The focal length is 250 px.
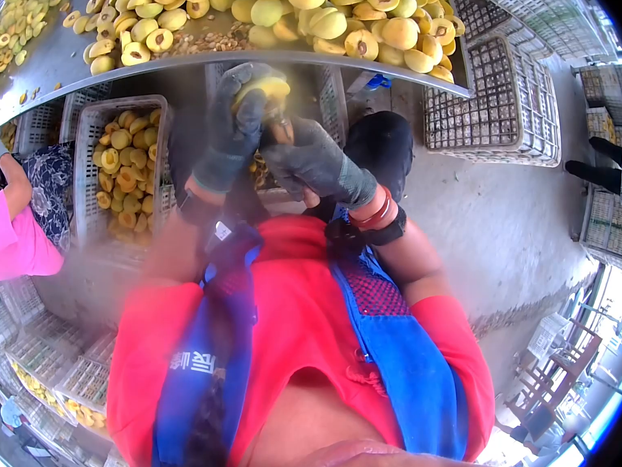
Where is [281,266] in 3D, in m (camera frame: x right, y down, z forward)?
(-0.038, 0.043, 0.328)

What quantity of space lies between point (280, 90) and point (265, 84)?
0.02 metres

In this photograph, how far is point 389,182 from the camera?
0.44 m

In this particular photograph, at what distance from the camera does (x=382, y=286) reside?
0.30 metres

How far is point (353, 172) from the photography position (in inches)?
11.01

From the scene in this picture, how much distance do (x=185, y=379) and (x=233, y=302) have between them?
0.10 meters

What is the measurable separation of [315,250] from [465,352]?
25.7cm

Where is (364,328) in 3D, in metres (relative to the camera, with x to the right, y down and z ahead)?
(0.052, 0.091, 0.225)

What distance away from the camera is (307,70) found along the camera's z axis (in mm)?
749

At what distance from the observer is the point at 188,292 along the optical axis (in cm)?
25.3

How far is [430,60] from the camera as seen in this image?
384 millimetres

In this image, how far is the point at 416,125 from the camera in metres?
0.89

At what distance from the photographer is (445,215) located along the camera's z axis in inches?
39.99

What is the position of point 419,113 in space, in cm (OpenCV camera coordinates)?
(46.0, -48.2, 87.6)

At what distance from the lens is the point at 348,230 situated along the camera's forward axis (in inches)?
13.86

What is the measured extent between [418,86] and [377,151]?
719mm
